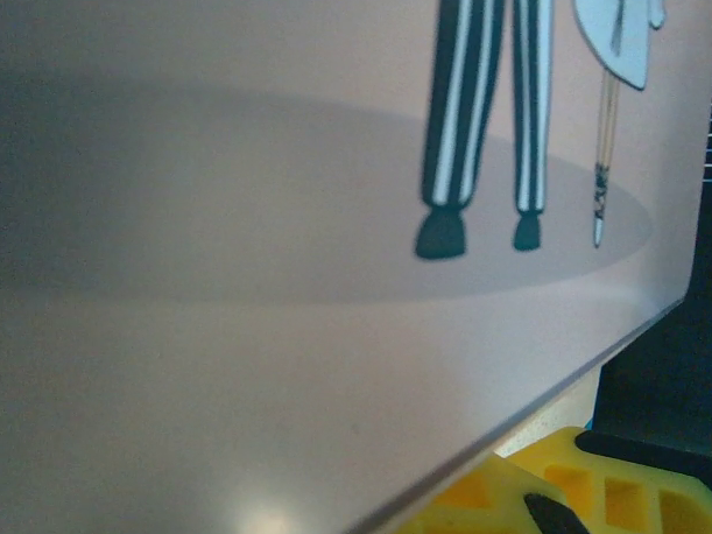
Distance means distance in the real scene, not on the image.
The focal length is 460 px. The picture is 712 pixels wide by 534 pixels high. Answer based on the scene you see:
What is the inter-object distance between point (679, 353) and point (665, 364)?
0.072ft

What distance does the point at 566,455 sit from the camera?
0.103 metres

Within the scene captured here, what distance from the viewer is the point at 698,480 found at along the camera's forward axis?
96mm

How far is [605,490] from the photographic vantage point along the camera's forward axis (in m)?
0.099

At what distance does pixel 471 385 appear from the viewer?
72 millimetres

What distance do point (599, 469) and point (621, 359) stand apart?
617 mm

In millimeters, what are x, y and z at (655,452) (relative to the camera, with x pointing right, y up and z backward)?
(69, -43, -102)

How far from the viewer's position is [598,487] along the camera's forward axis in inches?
3.82

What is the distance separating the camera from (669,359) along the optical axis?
0.587 m

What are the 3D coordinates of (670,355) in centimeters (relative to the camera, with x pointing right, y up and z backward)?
(41.5, -11.6, -58.6)

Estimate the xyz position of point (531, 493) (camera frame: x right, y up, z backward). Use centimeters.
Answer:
(2.4, -3.1, -6.1)

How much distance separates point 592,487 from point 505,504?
5.3 centimetres

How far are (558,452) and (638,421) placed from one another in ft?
2.081

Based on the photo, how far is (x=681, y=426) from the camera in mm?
581

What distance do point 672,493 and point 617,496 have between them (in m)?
0.011

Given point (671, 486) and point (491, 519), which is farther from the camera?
point (671, 486)

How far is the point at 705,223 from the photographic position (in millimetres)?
559

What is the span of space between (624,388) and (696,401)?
3.22 inches

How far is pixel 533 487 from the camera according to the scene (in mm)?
62
